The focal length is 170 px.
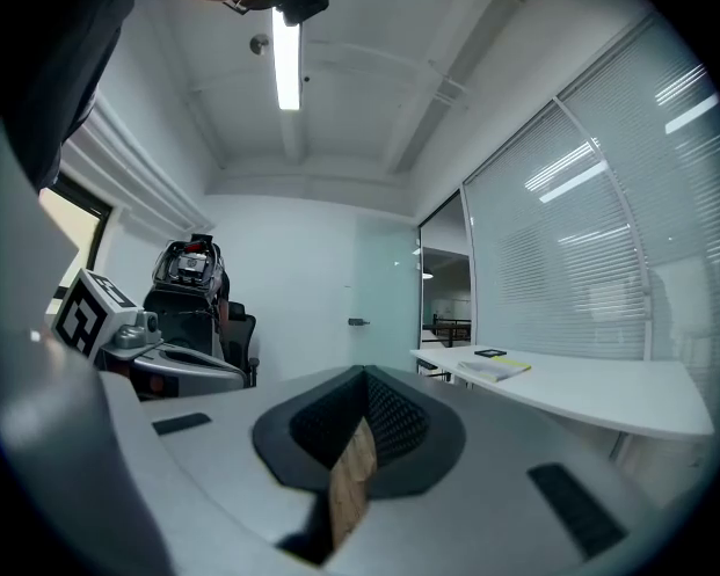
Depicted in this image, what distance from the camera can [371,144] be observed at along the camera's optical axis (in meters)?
2.144

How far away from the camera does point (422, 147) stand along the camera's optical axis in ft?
6.791

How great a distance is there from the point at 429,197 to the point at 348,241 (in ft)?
3.846

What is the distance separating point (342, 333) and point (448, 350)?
1.194 metres

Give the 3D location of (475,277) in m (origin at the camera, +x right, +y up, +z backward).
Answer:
(0.925, 0.079, -1.244)

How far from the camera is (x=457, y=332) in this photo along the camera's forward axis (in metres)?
2.732

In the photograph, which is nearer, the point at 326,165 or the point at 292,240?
the point at 292,240

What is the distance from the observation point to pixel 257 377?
5.639 ft

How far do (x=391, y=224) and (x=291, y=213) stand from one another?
1297mm

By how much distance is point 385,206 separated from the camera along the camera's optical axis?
2343mm

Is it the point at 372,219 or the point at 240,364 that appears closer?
the point at 240,364

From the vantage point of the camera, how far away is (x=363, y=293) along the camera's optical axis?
79.19 inches

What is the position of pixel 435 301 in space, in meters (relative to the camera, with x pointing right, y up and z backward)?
(1.400, -0.264, -3.100)

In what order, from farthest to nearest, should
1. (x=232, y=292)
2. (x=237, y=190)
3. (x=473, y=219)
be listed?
(x=237, y=190)
(x=232, y=292)
(x=473, y=219)

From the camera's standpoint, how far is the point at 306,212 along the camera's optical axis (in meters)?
2.063

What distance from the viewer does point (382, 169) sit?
245.6 cm

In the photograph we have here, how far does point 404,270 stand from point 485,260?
3.502 feet

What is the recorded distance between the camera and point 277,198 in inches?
80.47

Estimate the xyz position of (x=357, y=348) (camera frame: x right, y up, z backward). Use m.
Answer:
(-0.027, -0.677, -1.911)

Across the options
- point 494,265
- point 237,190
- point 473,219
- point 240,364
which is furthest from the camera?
point 237,190

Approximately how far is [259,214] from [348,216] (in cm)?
115.8

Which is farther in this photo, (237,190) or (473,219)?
(237,190)

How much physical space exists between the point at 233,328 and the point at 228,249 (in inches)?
40.12
